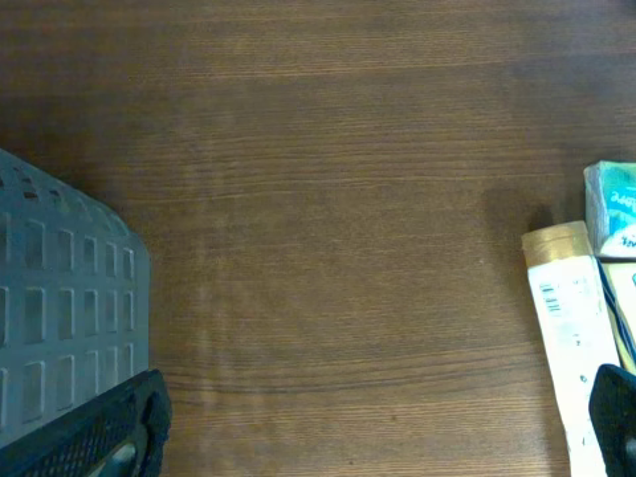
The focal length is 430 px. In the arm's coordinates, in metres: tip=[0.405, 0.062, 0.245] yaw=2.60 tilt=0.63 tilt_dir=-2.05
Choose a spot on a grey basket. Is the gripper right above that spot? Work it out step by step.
Grey basket: pixel (53, 263)
Spot straight below the gripper: (395, 335)
Offset right in the picture ≈ -0.182 m
Offset up in the picture ≈ 0.041 m
Picture right, in the arm's axes = (cos(yaw), sin(yaw)) = (cos(2.60), sin(2.60)) = (-0.857, 0.516)
Picture up, in the arm's axes = (-sin(yaw), cos(yaw)) = (-0.516, -0.857)
Move = offset right · picture right + offset up · picture up = -0.182 · (-0.857, 0.516) + 0.041 · (-0.516, -0.857) = (0.135, -0.129) m
Goal = tip + move = (0.405, 0.062) + (0.135, -0.129) = (0.540, -0.067) m
Length of the move = √(0.135² + (-0.129)²) = 0.187 m
Lined up (within 0.02 m)? 0.187 ≥ 0.02, so no
